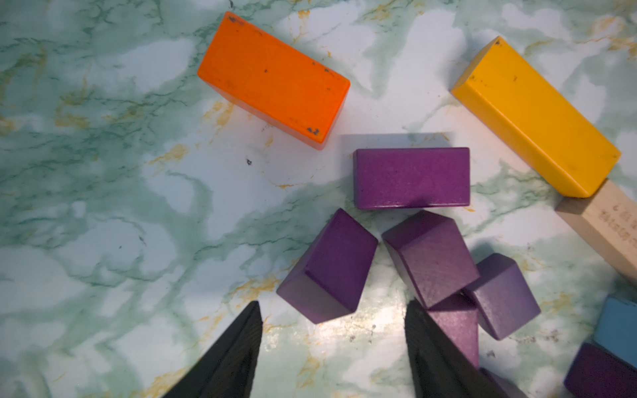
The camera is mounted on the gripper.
<question>Which way, right or left in the camera view, would the long purple brick at column 428, row 249 need to slide to close the horizontal gap with the orange block at column 262, row 75?</question>
<answer>Left</answer>
<question>To wedge a folded napkin into the gap between the orange block at column 262, row 75 and the long purple brick at column 428, row 249, which side of the long purple brick at column 428, row 249 should it go against, from the camera's view: left or right?</question>
<answer>Left</answer>
<question>A scanner reads this picture one horizontal line at a time, beginning with the bottom line. Which of the yellow bar at column 501, row 87 or the long purple brick at column 428, row 249 does it reach first?</question>
<answer>The long purple brick</answer>
